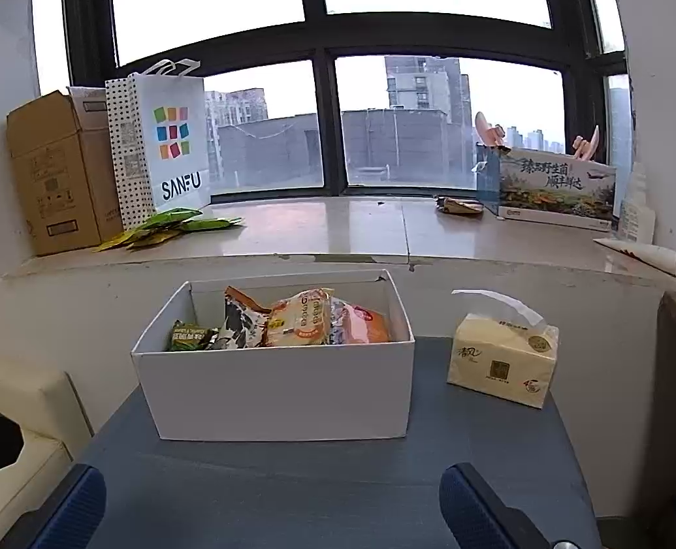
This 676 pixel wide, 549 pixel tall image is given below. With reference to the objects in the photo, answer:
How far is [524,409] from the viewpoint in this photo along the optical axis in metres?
0.44

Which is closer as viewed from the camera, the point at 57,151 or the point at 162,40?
the point at 57,151

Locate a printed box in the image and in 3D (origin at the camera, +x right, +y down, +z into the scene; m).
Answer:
(554, 185), at (0.485, -0.216, 0.791)

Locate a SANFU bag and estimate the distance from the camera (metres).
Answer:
(162,146), 0.905 metres

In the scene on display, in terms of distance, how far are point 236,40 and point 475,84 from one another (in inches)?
26.23

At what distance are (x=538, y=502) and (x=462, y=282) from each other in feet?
1.12

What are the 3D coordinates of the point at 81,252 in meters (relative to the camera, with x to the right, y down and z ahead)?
(-0.572, -0.072, 0.781)

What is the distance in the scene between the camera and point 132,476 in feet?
1.13

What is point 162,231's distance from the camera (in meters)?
0.77

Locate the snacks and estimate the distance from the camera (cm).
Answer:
(296,322), 43.3 cm

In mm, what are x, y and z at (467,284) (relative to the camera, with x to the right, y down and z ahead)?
(197, 9, 588)

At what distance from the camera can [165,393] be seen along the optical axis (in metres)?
0.38

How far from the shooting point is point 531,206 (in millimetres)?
817

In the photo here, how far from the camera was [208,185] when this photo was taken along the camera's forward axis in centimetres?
114.0

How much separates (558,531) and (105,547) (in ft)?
1.40

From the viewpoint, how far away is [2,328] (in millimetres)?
766

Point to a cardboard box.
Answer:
(55,175)

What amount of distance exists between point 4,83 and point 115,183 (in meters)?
0.45

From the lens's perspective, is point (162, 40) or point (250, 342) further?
point (162, 40)

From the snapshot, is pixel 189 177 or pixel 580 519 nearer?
pixel 580 519

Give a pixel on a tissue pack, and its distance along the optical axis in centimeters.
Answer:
[502, 365], 45.1 centimeters

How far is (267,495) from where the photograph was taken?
0.34 m
